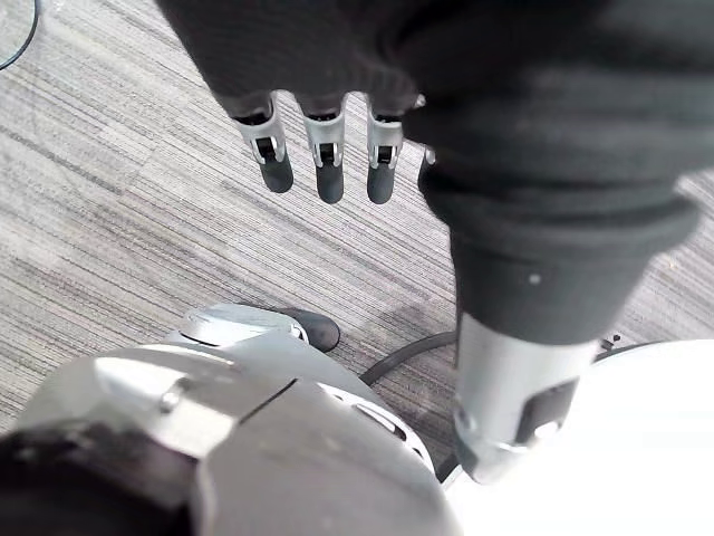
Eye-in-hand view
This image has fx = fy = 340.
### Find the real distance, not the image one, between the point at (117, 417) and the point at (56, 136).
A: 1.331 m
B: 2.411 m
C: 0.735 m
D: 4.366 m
C

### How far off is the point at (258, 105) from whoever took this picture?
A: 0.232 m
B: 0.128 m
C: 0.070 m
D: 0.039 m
B

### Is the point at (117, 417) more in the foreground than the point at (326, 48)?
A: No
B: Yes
A

